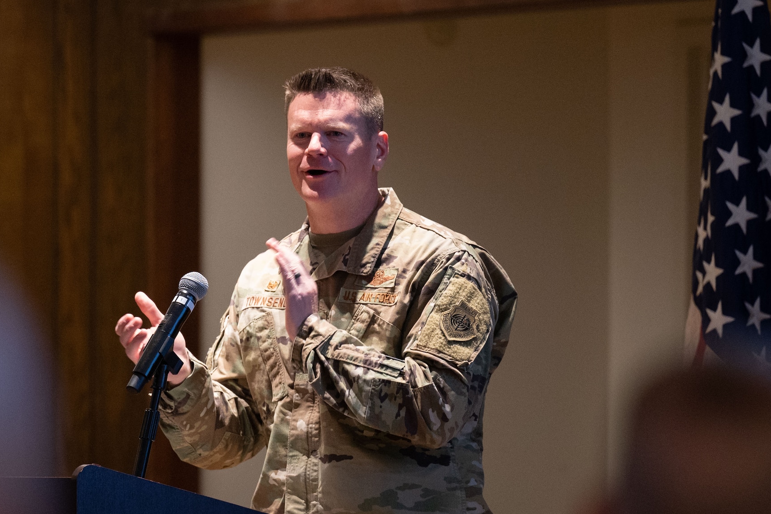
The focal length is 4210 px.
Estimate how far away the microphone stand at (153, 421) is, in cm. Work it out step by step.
Edges: (173, 353), (134, 474)
Physical span across the view ≈ 19.7 cm
Span in pixels = √((173 − 134)² + (474 − 353)²) = 127 px
Depth = focal length × physical span ÷ span in pixels = 4210 × 19.7 ÷ 127 = 653.0 cm
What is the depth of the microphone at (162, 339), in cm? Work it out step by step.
Edges: (198, 272), (138, 392)
Physical span across the view ≈ 20.8 cm
Span in pixels = √((198 − 138)² + (392 − 272)²) = 134 px
Depth = focal length × physical span ÷ span in pixels = 4210 × 20.8 ÷ 134 = 653.5 cm
